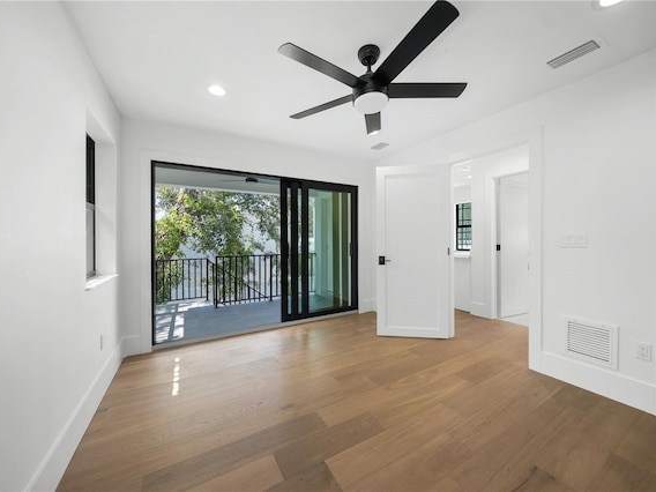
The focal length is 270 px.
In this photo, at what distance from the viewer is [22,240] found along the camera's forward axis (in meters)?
1.16

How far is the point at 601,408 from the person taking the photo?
1.90 m

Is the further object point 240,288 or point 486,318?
point 240,288

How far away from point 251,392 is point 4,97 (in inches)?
84.5

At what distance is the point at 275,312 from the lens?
467cm

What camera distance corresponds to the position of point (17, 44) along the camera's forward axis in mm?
1144

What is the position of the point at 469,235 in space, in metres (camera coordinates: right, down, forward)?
(2.86, -0.22, 5.42)

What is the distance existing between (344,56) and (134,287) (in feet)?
9.91

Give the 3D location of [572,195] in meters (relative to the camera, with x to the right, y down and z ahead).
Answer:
(2.06, -0.42, 2.24)

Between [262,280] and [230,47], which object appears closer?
[230,47]

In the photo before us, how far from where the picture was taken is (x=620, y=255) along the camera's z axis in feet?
6.56

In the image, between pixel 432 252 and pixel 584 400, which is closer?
pixel 584 400

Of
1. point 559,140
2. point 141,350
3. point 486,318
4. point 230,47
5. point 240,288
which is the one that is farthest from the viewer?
point 240,288

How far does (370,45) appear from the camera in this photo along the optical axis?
1776mm

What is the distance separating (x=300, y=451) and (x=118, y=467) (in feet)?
3.17

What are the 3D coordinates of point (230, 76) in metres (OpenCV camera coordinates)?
(-0.78, -1.35, 2.19)

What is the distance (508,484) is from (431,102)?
284 centimetres

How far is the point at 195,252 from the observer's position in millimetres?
6454

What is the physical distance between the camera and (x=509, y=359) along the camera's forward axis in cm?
266

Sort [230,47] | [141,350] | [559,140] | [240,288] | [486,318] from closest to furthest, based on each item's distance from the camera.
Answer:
[230,47]
[559,140]
[141,350]
[486,318]
[240,288]

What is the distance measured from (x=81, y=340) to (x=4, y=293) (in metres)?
0.92

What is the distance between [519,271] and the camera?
4260 mm

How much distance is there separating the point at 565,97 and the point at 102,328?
428 cm
